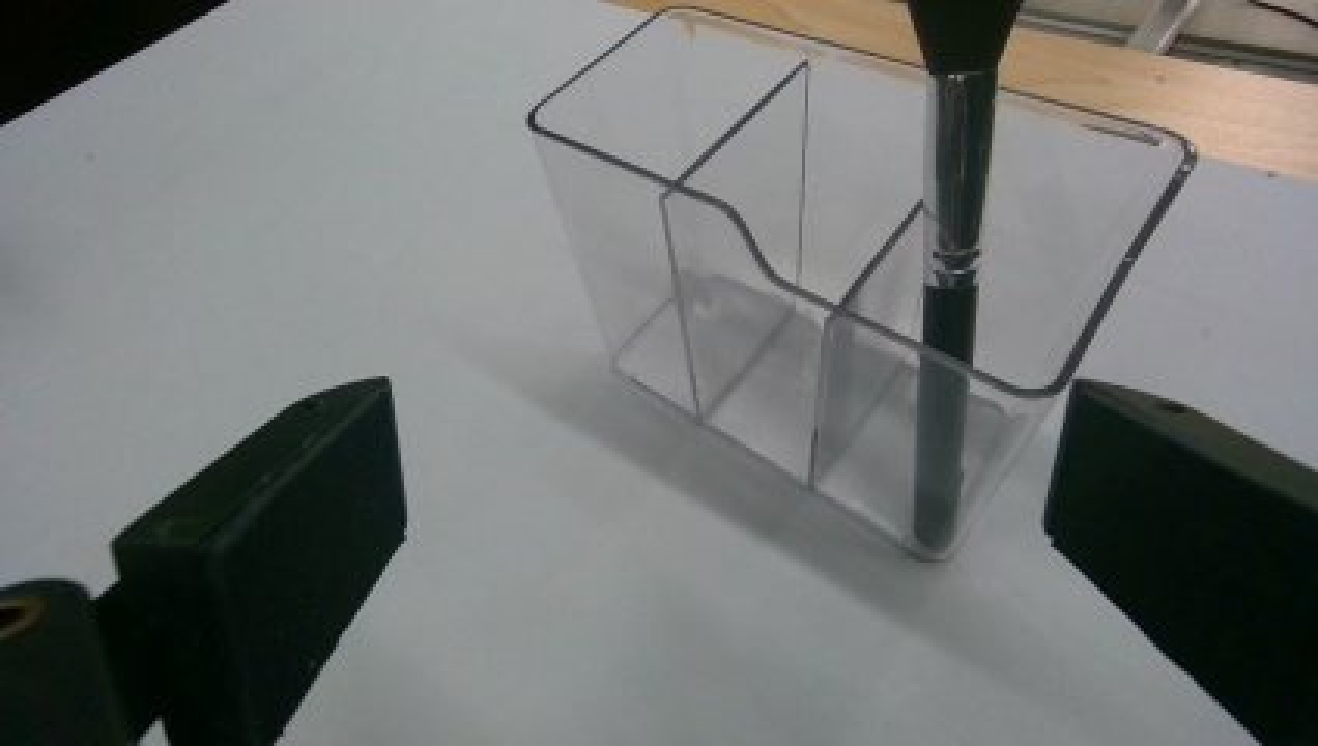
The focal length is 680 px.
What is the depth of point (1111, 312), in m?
0.225
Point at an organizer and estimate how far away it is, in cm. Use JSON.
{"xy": [728, 138], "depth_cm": 15.5}
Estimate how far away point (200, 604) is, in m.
0.057
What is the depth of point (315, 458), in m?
0.072
